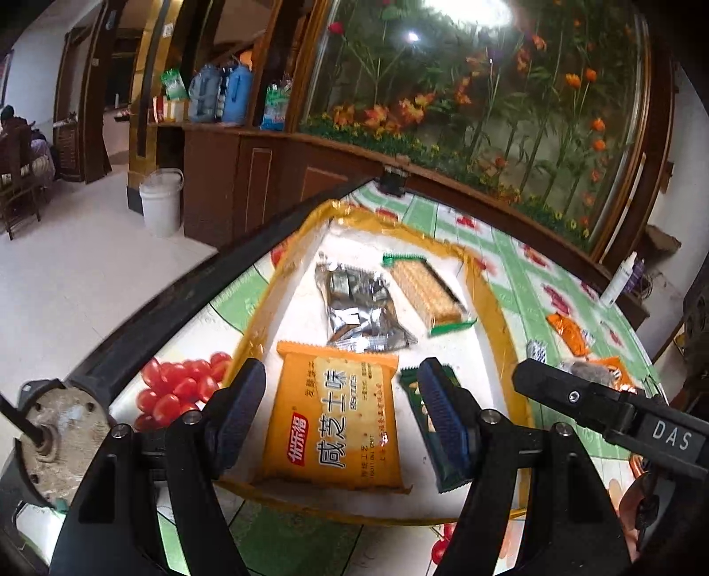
Input: What's the camera depth reading for the orange biscuit pack at (x=335, y=425), in inches?
Output: 5.2
Input: Is the surface at (x=117, y=212) more than 130 inches from where the picture was taken? Yes or no?
Output: no
Input: What depth would a depth sensor at the camera report for the surface at (x=305, y=184), in inches?
Output: 52.7
